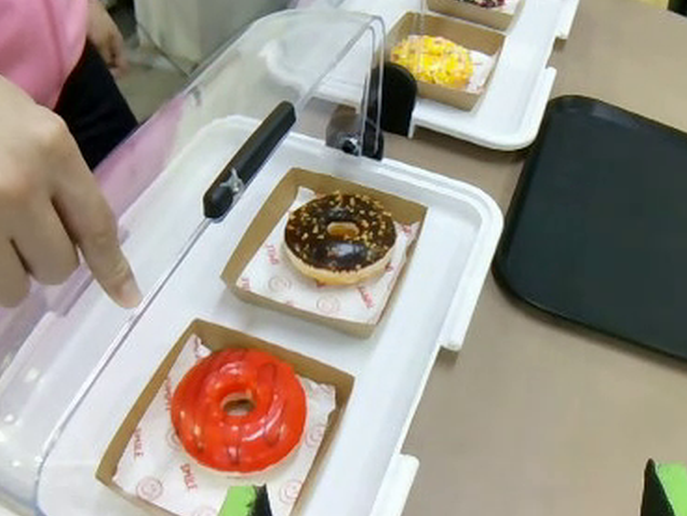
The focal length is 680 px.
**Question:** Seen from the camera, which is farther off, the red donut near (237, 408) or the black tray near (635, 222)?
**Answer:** The black tray is further.

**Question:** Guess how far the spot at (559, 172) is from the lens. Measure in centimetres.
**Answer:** About 68.2 cm from the camera.

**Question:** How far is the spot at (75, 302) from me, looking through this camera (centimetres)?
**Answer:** Its depth is about 32.6 cm.

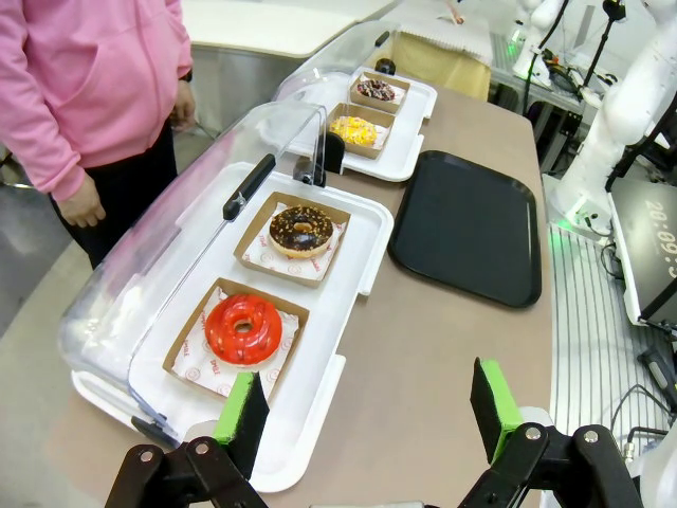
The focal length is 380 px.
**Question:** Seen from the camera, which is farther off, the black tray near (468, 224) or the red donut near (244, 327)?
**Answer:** The black tray is further.

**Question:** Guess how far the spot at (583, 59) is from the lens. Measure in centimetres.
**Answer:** About 192.4 cm from the camera.

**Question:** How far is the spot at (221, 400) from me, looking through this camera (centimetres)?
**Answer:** Its depth is about 40.3 cm.

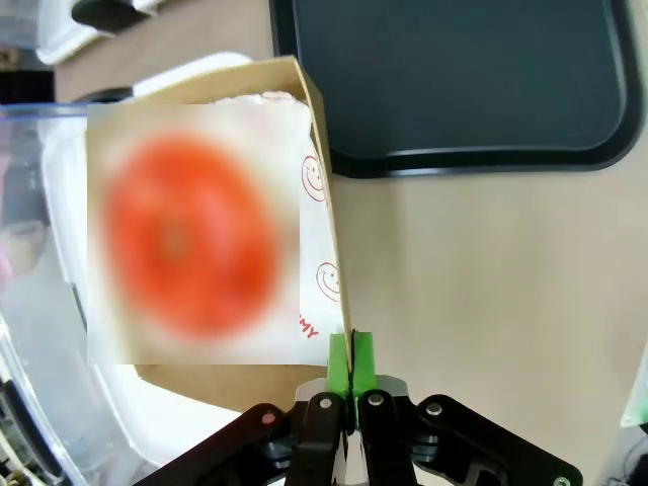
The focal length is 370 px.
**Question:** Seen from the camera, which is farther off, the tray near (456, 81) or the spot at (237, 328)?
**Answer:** The tray near (456, 81) is further.

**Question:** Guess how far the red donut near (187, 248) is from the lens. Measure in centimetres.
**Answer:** About 15.7 cm from the camera.

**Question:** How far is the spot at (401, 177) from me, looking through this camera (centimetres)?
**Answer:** Its depth is about 25.0 cm.

